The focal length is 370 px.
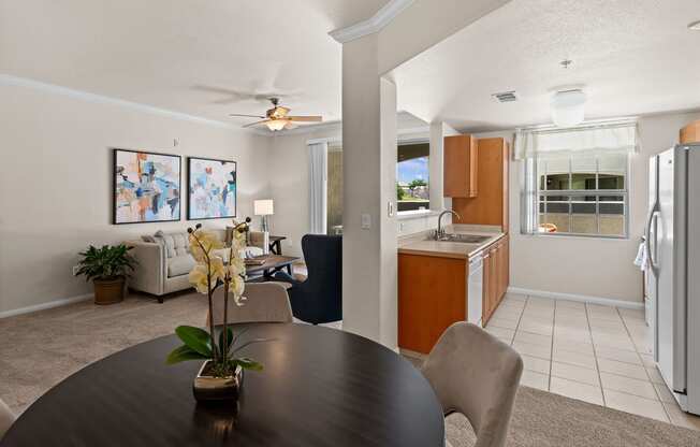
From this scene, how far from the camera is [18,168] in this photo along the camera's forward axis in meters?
4.08

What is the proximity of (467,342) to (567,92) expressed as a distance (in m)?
3.01

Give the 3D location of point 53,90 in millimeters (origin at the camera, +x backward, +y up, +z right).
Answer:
(-4312, 1540, -3448)

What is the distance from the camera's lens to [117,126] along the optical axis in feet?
16.1

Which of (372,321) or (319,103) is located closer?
(372,321)

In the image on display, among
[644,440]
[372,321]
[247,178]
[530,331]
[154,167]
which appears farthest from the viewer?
[247,178]

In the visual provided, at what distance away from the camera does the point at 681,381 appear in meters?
2.27

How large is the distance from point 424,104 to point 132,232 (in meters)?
4.22

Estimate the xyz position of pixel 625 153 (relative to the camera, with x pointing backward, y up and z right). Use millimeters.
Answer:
(-4523, 857, 3355)

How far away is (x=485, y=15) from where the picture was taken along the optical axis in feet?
6.54

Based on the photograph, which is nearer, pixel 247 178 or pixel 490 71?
pixel 490 71

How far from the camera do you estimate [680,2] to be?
1916 mm

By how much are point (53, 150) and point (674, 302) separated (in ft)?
19.7

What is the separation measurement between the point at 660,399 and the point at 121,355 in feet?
10.3

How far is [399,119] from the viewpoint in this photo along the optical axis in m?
5.88

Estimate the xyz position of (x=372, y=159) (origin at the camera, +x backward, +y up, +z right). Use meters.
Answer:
(-2.77, 0.48, 0.16)

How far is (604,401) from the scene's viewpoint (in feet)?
7.93

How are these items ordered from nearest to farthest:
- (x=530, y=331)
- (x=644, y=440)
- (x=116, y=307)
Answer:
(x=644, y=440)
(x=530, y=331)
(x=116, y=307)

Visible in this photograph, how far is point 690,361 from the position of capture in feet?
7.34

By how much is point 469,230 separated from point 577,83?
7.41 feet

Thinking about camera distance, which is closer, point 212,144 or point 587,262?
point 587,262

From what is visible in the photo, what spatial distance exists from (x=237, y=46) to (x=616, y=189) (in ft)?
15.3

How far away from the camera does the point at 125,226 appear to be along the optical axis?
5.05m
